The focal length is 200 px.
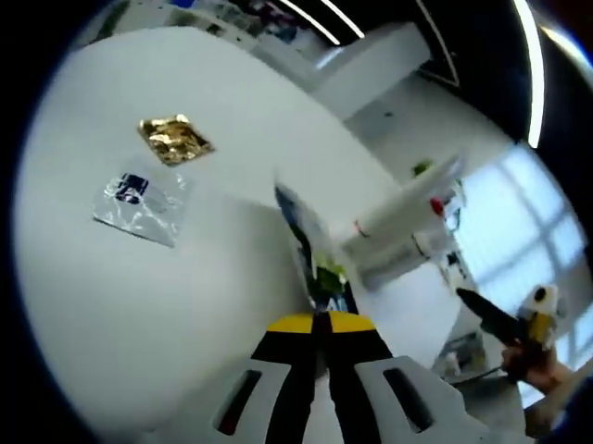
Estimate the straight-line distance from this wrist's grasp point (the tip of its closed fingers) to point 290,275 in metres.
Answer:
0.039

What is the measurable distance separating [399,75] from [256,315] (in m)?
3.107

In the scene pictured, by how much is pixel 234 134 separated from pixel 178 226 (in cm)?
15.2

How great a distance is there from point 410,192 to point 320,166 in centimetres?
19.6

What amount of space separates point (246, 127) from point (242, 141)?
0.044m

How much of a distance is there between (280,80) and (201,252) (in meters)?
0.826

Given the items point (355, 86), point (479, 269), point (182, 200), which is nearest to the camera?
point (182, 200)

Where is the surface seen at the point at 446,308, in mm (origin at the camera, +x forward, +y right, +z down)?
(553, 474, 293)

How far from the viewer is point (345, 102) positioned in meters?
2.322

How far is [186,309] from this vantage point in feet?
0.281

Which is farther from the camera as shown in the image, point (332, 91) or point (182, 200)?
point (332, 91)

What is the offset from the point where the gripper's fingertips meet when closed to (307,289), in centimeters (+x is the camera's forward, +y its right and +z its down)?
(3.2, -0.4, 0.1)

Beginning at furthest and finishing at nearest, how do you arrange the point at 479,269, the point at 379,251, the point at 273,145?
the point at 479,269
the point at 273,145
the point at 379,251

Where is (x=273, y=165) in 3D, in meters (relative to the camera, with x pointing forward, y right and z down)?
(0.234, -0.052, -0.078)

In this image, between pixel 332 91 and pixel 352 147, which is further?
pixel 332 91

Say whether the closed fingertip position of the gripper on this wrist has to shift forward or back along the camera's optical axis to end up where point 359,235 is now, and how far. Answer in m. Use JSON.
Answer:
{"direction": "forward", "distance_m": 0.104}

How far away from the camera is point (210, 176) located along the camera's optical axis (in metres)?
0.150

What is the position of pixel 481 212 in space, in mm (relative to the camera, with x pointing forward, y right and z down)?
(1587, 1826, -169)

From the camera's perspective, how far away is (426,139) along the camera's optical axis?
2161 mm

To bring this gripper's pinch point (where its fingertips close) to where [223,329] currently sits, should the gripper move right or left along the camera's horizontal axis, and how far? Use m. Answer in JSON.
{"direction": "left", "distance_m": 0.051}

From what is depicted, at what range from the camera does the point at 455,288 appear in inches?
35.55

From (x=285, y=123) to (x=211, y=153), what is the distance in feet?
0.781

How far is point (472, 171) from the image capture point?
1.710 m

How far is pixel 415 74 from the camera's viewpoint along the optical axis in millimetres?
2347

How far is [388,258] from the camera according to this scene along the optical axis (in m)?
0.211

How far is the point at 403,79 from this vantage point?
249.2cm

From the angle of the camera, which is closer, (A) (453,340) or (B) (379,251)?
(B) (379,251)
